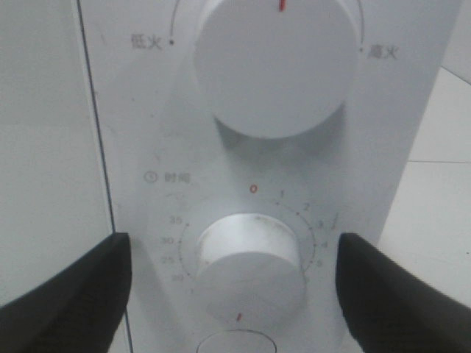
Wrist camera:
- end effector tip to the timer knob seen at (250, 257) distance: 0.3 in
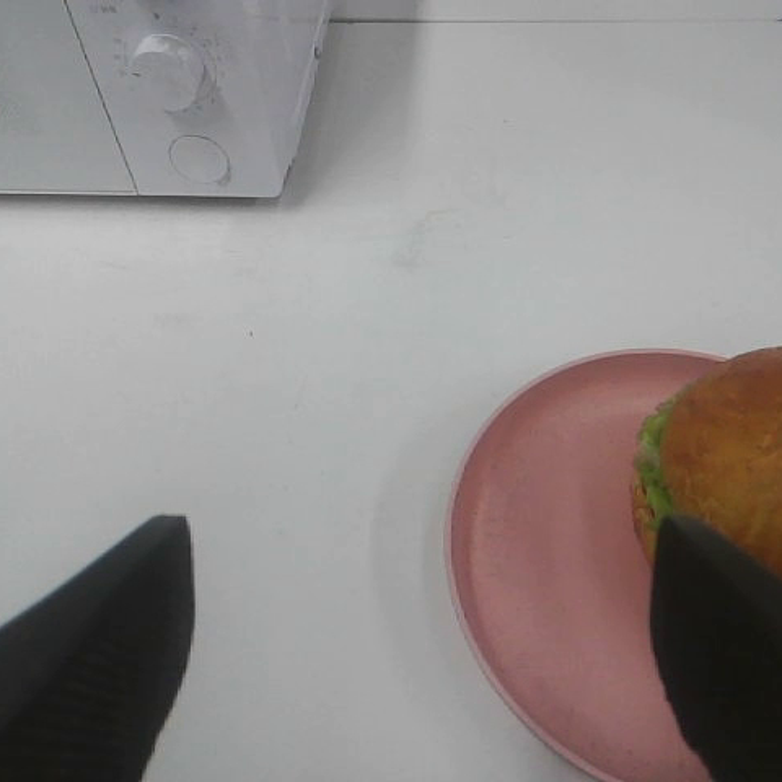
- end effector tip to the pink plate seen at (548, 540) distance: 10.2 in
